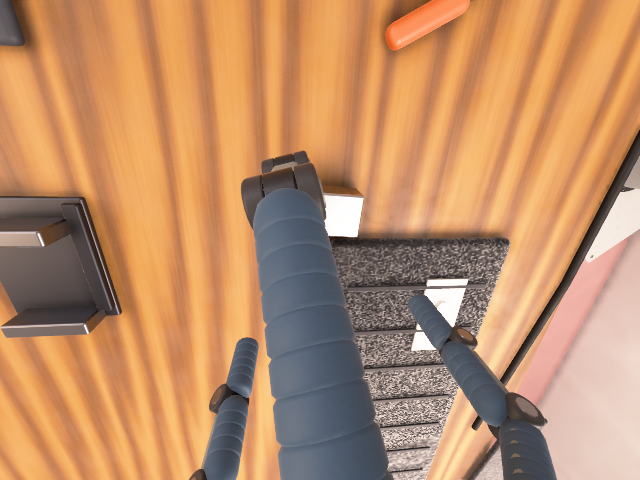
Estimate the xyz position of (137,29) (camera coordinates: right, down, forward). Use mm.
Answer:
(-166, -191, 240)

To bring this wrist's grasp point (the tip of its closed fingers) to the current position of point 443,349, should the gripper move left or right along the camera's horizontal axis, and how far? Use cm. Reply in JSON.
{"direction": "right", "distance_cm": 6.7}

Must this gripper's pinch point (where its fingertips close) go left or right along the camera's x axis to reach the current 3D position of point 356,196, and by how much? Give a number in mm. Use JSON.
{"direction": "right", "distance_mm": 38}

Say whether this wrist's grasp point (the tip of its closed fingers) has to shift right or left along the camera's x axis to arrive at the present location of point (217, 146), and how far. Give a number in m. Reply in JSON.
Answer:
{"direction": "left", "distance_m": 0.112}

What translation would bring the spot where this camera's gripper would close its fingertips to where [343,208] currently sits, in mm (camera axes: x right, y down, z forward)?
(25, -62, 114)

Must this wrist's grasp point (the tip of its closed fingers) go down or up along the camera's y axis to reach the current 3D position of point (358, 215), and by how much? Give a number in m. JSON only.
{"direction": "up", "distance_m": 0.055}

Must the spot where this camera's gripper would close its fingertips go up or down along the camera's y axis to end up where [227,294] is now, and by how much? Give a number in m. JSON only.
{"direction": "down", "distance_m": 0.047}

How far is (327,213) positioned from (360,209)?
3.7 centimetres

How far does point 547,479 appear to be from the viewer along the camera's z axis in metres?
0.087

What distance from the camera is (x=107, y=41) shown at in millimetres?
241

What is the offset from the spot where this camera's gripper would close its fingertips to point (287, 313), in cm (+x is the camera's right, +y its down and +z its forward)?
(-0.6, -1.5, -13.0)

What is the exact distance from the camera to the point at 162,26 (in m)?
0.241

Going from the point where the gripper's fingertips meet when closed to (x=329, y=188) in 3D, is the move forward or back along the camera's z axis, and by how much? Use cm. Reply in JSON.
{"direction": "forward", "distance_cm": 12.6}

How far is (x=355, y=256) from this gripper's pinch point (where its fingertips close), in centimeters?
17.1

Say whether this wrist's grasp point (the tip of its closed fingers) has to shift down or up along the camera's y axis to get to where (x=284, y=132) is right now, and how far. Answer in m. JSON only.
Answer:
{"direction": "up", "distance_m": 0.145}

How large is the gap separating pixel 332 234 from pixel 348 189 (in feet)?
0.183

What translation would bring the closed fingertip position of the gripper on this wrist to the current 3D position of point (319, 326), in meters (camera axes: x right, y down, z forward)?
(-0.001, -0.014, -0.132)

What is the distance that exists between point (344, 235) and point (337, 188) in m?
0.055

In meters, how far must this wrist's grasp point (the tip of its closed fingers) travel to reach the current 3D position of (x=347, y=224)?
0.133

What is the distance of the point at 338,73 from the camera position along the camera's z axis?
0.270m
